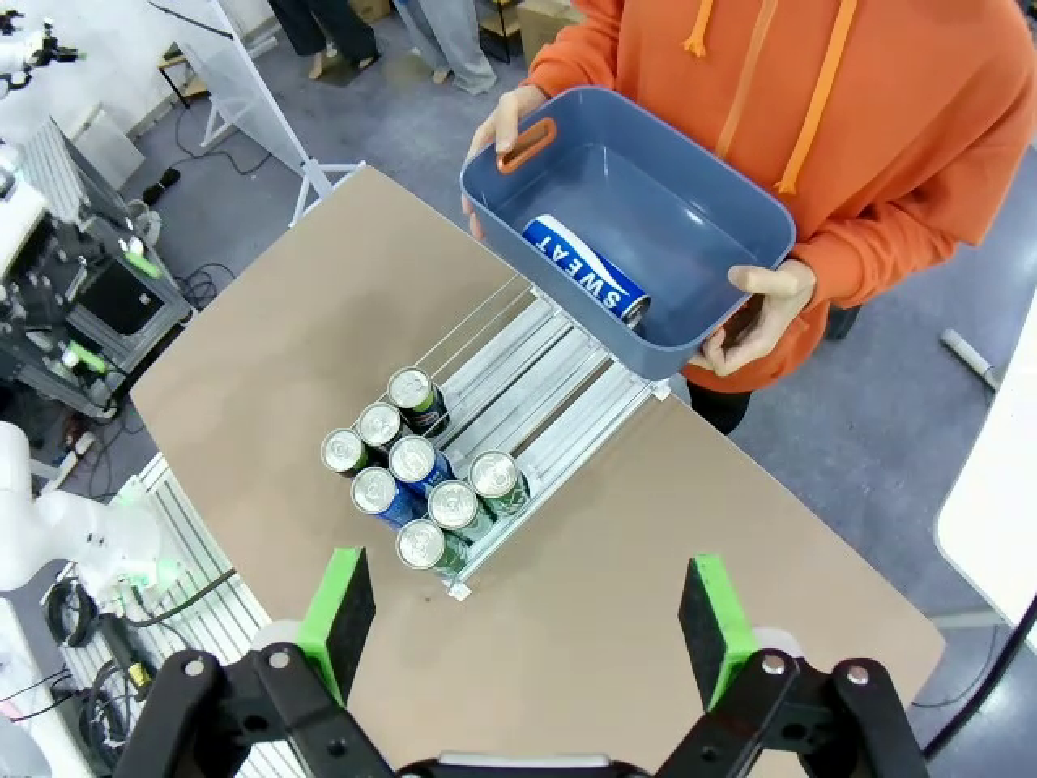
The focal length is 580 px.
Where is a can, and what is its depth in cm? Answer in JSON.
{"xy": [459, 511], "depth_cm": 58.9}
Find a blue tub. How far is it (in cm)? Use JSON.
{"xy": [671, 214], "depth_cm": 59.0}
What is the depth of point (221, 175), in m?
2.264
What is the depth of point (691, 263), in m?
0.576
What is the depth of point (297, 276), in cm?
90.2
